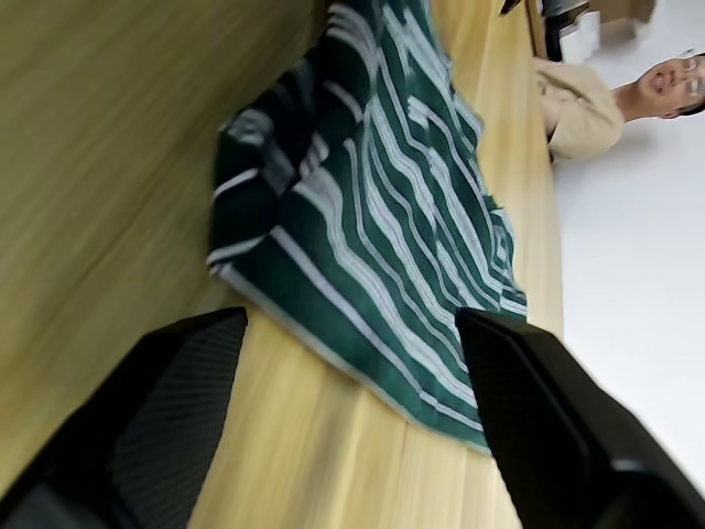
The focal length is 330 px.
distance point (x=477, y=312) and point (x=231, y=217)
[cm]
8.0 centimetres.

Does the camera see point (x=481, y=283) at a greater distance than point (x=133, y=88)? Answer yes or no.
Yes.

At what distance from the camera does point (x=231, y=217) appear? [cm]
10.8 centimetres.

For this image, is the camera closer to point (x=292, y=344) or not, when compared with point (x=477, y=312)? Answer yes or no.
No.

